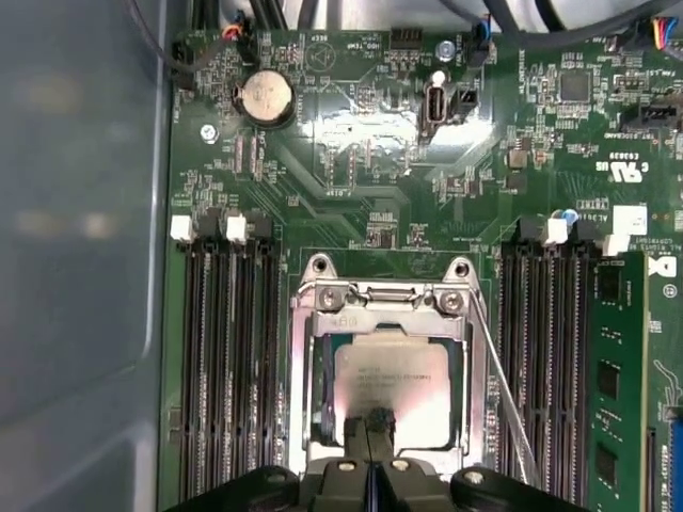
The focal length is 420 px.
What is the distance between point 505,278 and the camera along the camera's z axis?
16.6 cm

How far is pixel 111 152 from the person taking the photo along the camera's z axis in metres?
0.137

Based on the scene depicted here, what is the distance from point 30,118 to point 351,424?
5.20 inches

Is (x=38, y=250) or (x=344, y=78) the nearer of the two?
(x=38, y=250)

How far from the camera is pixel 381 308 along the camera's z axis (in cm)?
16.3

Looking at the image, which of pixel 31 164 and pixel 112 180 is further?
pixel 112 180

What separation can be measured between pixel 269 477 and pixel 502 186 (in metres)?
0.134

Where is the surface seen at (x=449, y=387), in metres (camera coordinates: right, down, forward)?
(0.042, 0.048, 0.160)

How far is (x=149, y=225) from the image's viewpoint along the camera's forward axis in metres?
0.163

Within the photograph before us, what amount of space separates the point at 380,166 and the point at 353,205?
1.9 cm

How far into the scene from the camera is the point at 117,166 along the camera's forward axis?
0.464 feet

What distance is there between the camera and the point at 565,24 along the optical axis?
18.0 centimetres

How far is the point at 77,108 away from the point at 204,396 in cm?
11.0

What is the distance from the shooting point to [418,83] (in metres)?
0.170

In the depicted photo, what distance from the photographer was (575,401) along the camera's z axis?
0.530 feet

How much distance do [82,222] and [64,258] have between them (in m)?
0.013

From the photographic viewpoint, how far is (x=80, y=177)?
122mm

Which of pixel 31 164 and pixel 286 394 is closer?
pixel 31 164

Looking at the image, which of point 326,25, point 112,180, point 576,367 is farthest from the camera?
point 326,25

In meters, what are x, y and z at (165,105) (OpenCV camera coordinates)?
(-0.071, -0.064, 0.170)

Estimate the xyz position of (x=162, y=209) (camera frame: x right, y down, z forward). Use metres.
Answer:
(-0.071, -0.021, 0.170)

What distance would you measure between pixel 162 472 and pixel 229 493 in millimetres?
97

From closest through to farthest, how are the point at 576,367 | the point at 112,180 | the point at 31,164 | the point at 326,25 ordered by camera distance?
1. the point at 31,164
2. the point at 112,180
3. the point at 576,367
4. the point at 326,25
